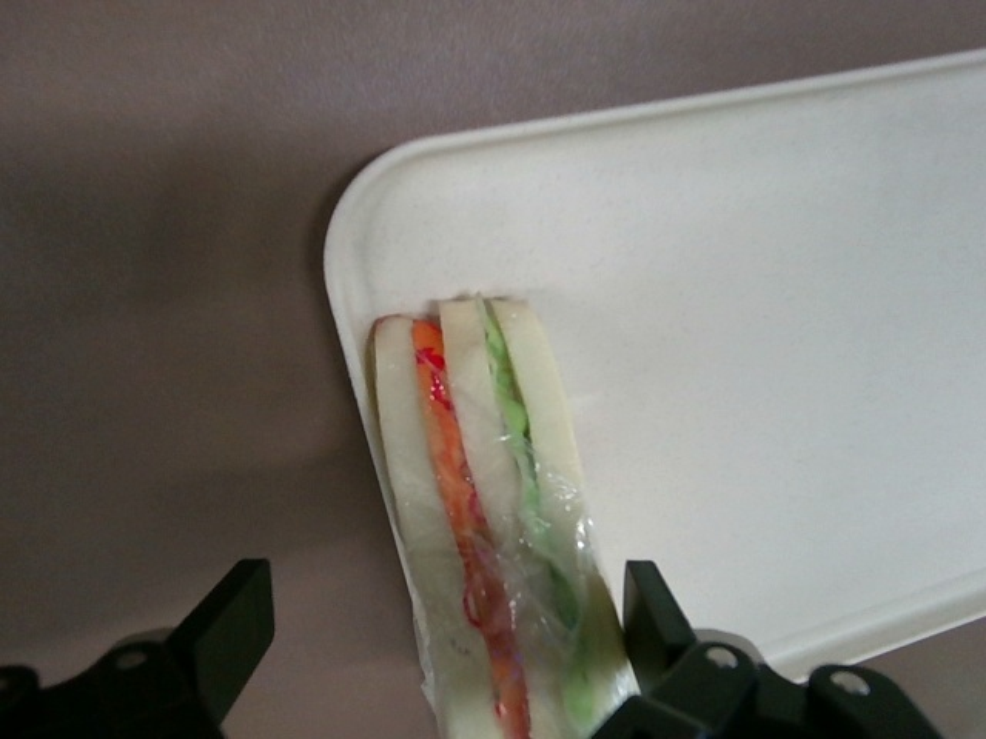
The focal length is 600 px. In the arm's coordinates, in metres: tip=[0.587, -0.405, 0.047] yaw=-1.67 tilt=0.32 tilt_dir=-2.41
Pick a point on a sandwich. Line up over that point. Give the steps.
Sandwich: pixel (479, 510)
Spot straight below the gripper: (452, 568)
Error right in the image ≈ 0.006 m
Error up in the image ≈ 0.024 m
Image right, in the arm's axes = (cos(yaw), sin(yaw)) = (cos(-1.67), sin(-1.67)) = (-0.099, -0.995)
Image up, in the arm's axes = (-sin(yaw), cos(yaw)) = (0.995, -0.099)
Move = error right × image right + error up × image up = 0.006 × (-0.099, -0.995) + 0.024 × (0.995, -0.099) = (0.023, -0.008) m
Target = tip + move = (0.587, -0.405) + (0.023, -0.008) = (0.610, -0.413) m
Length of the move = √(0.023² + (-0.008)²) = 0.024 m
Lined up already (within 0.02 m)? 0.024 ≥ 0.02, so no
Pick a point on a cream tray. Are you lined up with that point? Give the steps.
Cream tray: pixel (772, 310)
Spot straight below the gripper: (452, 568)
Error right in the image ≈ 0.126 m
Error up in the image ≈ 0.052 m
Image right, in the arm's axes = (cos(yaw), sin(yaw)) = (cos(-1.67), sin(-1.67)) = (-0.099, -0.995)
Image up, in the arm's axes = (-sin(yaw), cos(yaw)) = (0.995, -0.099)
Move = error right × image right + error up × image up = 0.126 × (-0.099, -0.995) + 0.052 × (0.995, -0.099) = (0.039, -0.131) m
Target = tip + move = (0.587, -0.405) + (0.039, -0.131) = (0.626, -0.536) m
Length of the move = √(0.039² + (-0.131)²) = 0.137 m
Lined up (within 0.02 m)? 0.137 ≥ 0.02, so no
